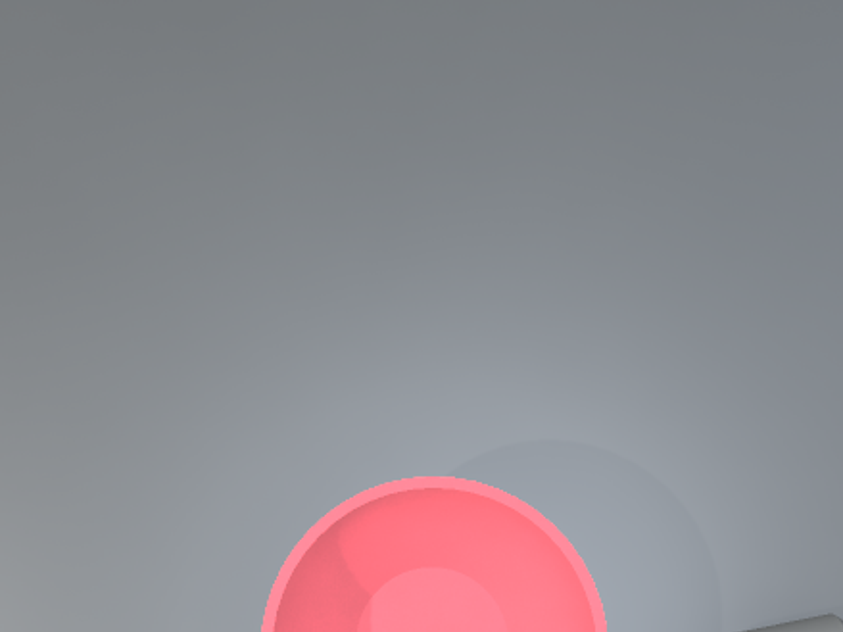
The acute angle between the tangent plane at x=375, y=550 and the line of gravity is 46°.
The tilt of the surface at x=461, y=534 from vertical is 45°.
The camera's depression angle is 81°.
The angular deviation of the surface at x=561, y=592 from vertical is 37°.
